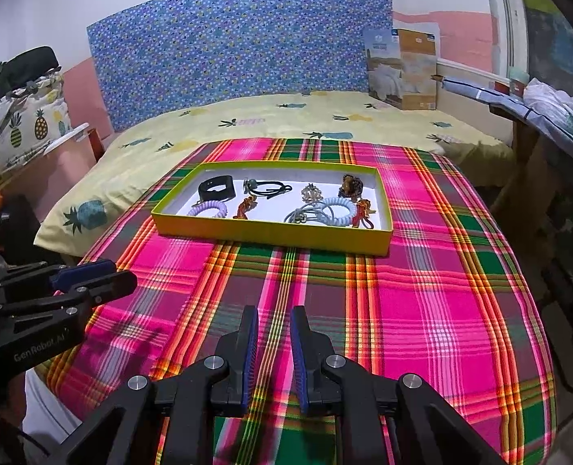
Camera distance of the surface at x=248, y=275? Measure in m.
0.237 m
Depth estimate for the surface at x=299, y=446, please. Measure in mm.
115 mm
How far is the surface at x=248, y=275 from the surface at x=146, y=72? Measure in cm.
154.5 cm
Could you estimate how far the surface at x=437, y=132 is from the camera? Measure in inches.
34.8 in
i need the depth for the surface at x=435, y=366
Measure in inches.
5.9 in
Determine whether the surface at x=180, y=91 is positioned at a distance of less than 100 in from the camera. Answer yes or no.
yes
